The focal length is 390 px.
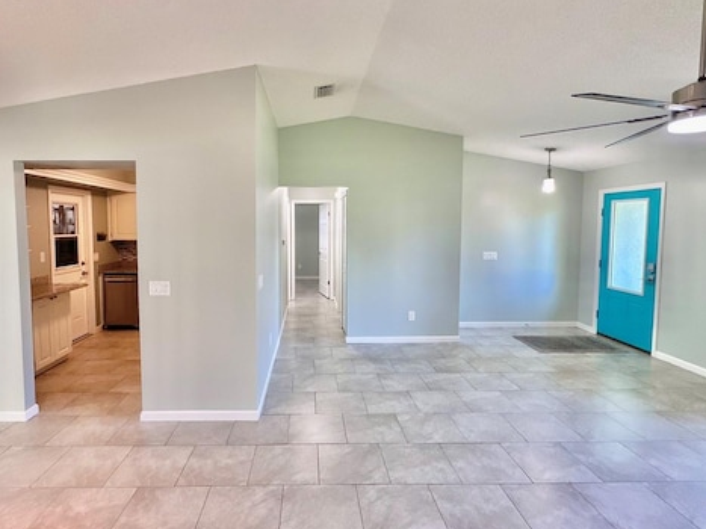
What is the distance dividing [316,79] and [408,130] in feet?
6.75

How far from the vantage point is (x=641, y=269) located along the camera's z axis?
552 cm

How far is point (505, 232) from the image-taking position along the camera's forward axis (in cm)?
642

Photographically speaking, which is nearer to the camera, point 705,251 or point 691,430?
point 691,430

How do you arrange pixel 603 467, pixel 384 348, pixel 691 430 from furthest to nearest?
pixel 384 348
pixel 691 430
pixel 603 467

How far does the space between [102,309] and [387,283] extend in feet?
14.3

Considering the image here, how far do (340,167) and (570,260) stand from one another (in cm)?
403

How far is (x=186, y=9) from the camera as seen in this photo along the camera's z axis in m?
2.09

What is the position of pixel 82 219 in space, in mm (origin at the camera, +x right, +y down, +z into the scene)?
(-3989, -663, 5371)

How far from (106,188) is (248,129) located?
3621 mm

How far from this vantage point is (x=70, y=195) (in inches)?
200

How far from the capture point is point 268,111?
154 inches

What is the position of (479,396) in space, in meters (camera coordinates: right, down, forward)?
(1.16, 1.23, 3.91)

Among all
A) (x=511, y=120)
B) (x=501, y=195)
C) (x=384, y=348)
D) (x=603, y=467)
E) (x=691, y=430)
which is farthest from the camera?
(x=501, y=195)

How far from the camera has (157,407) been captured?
3173 mm

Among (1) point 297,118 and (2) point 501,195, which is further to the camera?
(2) point 501,195

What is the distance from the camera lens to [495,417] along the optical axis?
138 inches

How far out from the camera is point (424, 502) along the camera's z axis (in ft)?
7.92

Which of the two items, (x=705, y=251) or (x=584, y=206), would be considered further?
(x=584, y=206)

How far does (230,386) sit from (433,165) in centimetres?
380

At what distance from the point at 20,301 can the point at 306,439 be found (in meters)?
2.54

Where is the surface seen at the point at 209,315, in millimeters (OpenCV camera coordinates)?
(-1193, 407, 3141)

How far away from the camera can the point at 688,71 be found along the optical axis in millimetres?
2909
